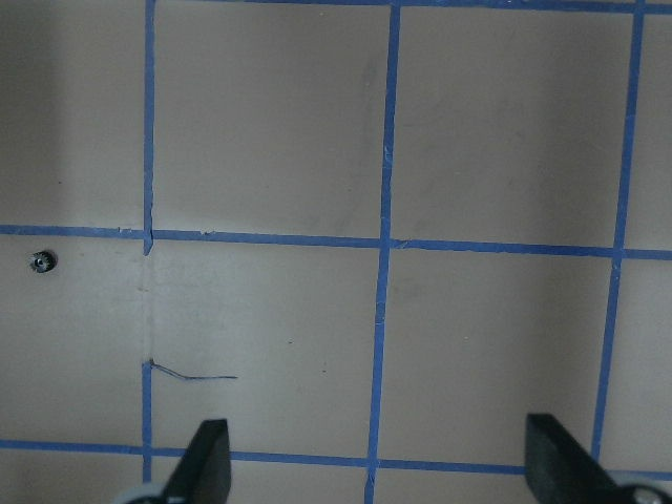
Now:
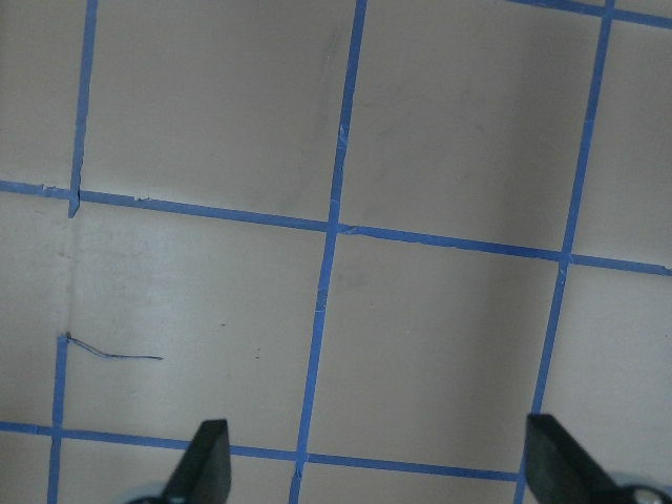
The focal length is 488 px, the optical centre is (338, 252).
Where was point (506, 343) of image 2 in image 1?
[565, 342]
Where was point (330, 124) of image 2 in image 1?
[374, 146]
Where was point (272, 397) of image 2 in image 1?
[341, 408]
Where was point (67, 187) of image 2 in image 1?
[141, 228]
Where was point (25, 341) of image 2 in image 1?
[114, 370]
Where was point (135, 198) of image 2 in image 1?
[202, 233]
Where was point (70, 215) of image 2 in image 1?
[145, 253]
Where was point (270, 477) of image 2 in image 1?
[345, 483]
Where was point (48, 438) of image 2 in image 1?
[140, 457]
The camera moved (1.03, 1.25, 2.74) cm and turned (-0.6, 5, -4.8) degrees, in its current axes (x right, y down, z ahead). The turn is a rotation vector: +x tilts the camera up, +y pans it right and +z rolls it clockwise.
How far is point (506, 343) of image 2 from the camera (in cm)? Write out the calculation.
Same point in image 1: (565, 342)
Lens distortion: small
With the camera's turn undone = (565, 342) rotated by (0.6, -5, 4.8) degrees = (507, 350)
Parallax in y = 350 − 343 = 7 px, too small to triangulate
Estimated depth ≈ 50.5 cm
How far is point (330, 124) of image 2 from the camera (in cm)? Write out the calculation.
Same point in image 1: (374, 146)
Lens distortion: small
With the camera's turn undone = (374, 146) rotated by (0.6, -5, 4.8) degrees = (340, 143)
Parallax in y = 143 − 124 = 19 px
Pixels from centre = 143 − 252 = -109 px
Depth = (focal length × move down − pixels from centre × move ahead) ÷ parallax = (488 × 1.25 − (-109) × 2.74) ÷ 19 = (610 − (-298.66)) ÷ 19 = 908.66 ÷ 19 = 47.8 cm
